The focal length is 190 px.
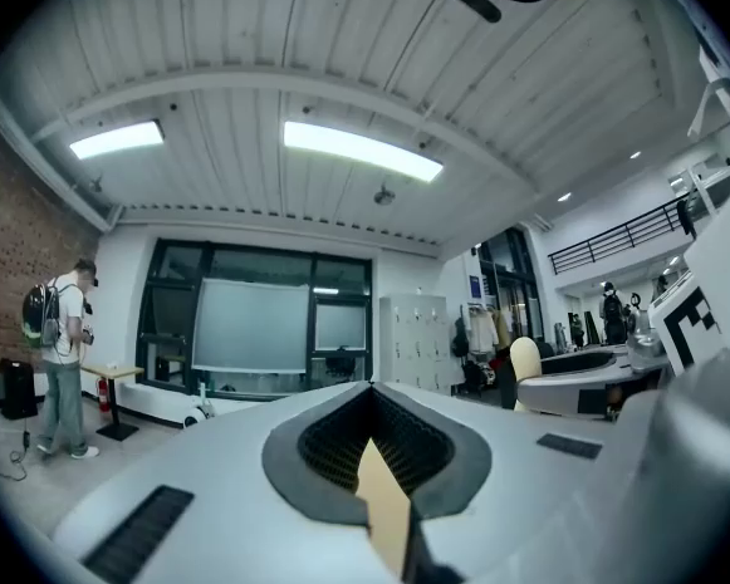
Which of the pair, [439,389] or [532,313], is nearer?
[439,389]

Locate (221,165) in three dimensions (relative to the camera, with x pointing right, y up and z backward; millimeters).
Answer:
(-1452, 1278, -1436)

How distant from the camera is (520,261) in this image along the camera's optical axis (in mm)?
4962

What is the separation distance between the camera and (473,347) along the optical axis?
287.2 cm

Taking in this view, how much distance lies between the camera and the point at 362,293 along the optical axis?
304.1cm

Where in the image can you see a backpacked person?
[62, 348]

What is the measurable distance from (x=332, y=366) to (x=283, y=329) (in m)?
0.86

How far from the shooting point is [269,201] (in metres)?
2.08

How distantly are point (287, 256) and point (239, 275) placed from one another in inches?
29.86

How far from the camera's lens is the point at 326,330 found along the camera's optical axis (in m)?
2.68

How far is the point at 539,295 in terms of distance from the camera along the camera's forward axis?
193.07 inches

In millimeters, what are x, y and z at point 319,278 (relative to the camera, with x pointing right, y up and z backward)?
(-692, 211, -2850)

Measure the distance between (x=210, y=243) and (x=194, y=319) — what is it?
3.786 feet

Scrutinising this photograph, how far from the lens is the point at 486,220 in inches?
88.49

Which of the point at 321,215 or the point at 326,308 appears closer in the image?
the point at 321,215

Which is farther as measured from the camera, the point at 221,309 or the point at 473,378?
the point at 473,378

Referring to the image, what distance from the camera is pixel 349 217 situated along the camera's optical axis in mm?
2498

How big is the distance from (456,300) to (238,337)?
350.3cm
